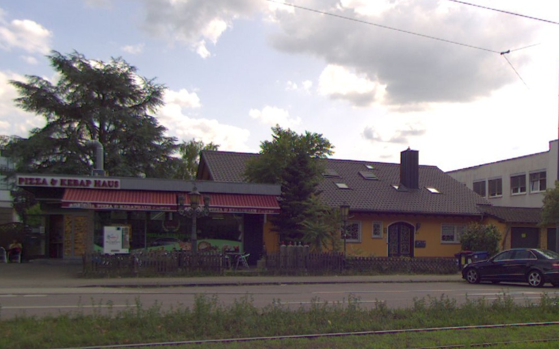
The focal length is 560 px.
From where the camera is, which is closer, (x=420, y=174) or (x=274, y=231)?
(x=274, y=231)

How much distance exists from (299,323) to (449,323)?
102 inches

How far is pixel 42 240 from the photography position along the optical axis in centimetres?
2918

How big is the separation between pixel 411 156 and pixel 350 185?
5573 mm

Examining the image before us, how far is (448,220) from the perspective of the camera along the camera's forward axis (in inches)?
1408

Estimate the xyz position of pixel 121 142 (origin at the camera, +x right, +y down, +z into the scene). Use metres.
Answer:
(-13.79, -2.61, 52.25)

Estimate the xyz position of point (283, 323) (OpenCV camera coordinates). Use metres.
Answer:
(0.06, 2.32, 8.92)

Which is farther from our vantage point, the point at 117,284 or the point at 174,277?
the point at 174,277

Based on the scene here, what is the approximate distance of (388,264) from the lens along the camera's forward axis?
2590 centimetres

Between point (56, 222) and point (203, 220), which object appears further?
point (203, 220)

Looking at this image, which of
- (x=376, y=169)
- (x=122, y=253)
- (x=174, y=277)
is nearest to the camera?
(x=174, y=277)

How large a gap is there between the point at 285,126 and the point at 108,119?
26.9 metres

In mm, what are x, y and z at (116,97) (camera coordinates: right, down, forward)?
(-15947, -7174, 59258)

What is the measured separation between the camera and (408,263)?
85.9 feet

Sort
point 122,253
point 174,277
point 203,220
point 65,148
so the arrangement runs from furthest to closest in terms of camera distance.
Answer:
point 65,148
point 203,220
point 122,253
point 174,277

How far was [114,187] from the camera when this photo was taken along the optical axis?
26.9m

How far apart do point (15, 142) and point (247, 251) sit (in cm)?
3214

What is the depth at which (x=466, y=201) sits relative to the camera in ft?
119

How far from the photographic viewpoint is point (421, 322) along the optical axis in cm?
939

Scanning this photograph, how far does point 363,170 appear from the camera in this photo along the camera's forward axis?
130 ft

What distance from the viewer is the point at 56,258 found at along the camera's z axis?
89.8 ft

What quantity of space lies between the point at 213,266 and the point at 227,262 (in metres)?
1.59

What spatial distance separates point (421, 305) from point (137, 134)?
1753 inches
